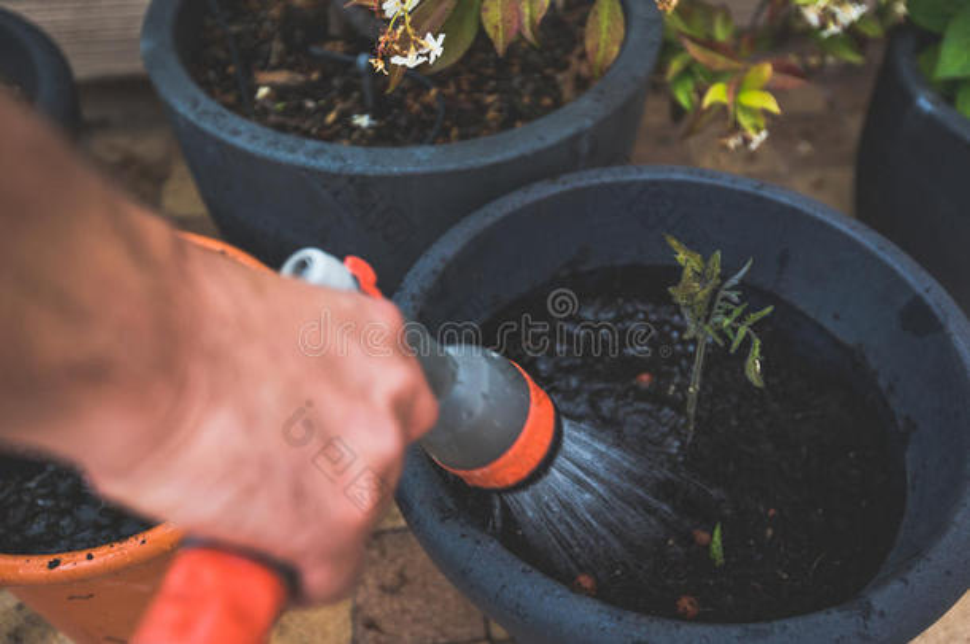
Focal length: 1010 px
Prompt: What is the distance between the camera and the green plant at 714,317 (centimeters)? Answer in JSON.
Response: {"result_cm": 69.8}

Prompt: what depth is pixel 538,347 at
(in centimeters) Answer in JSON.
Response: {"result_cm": 81.3}

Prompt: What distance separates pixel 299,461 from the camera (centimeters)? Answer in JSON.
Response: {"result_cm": 43.8}

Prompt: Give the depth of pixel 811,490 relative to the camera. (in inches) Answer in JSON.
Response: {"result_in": 29.6}

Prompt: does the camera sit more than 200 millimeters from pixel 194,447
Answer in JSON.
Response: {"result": true}

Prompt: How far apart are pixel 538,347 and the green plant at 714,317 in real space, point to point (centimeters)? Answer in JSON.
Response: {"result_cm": 16.5}

